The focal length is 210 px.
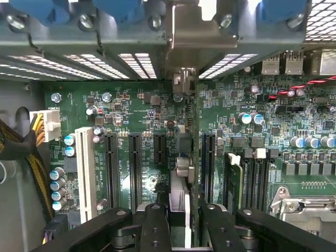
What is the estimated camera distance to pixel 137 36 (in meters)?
0.06

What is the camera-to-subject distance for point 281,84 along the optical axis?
0.558ft

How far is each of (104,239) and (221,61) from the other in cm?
9.3

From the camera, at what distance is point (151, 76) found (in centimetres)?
14.6

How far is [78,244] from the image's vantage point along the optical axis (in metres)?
0.08

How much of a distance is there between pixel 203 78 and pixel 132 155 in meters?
0.09

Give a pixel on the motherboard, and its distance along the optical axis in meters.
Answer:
(136, 110), 0.172 meters

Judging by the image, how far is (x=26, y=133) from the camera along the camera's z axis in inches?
6.19

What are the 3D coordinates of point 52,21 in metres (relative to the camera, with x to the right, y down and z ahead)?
(-0.032, -0.030, 0.057)

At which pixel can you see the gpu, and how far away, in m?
(184,174), 0.129 m

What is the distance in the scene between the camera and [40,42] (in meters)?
0.06

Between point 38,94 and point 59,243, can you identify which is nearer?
point 59,243

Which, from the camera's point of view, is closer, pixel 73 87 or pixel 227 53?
pixel 227 53

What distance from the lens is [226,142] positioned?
0.576 feet

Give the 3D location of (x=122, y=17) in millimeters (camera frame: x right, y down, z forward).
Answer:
(-12, -30, 55)

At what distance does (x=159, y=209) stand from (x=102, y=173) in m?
0.09

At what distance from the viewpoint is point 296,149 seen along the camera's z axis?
176 mm

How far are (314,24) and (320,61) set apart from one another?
5.4 centimetres

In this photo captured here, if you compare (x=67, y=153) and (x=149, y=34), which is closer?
(x=149, y=34)
